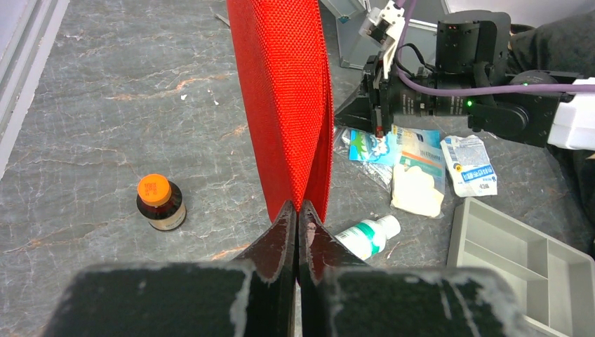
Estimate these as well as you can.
how far is the spot at pixel x=480, y=20 from the spot at pixel x=393, y=180 in real life
Use meters. Answer: About 0.24 m.
Say the depth of the spot at pixel x=308, y=95. Use meters. Answer: About 0.13 m.
Camera-to-spot at pixel x=168, y=52 range, in meters? Answer: About 0.47 m.
From the camera's viewpoint, is the spot at pixel x=480, y=20 closer in than the spot at pixel x=393, y=180? Yes or no? Answer: Yes.
Determine the additional camera distance of the spot at pixel x=457, y=225 over the spot at pixel x=35, y=265. Use meters. Answer: About 0.13 m.
Guess how far the spot at pixel x=172, y=314 is from the lens. Use meters. Answer: About 0.03 m.
